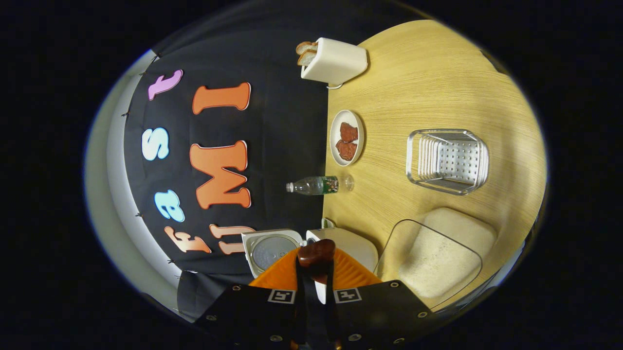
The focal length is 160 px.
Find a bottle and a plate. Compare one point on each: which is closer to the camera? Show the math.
Bottle: at (316, 185), depth ≈ 47.8 cm
Plate: at (336, 137), depth ≈ 58.9 cm
Compare the depths: 47.8 < 58.9
Closer: bottle
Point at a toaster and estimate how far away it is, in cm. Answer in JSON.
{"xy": [336, 61], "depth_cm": 29.0}
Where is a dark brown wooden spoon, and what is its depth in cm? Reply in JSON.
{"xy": [316, 253], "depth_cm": 10.7}
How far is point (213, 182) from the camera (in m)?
0.671
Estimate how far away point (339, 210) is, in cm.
67.3
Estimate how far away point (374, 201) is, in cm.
42.7
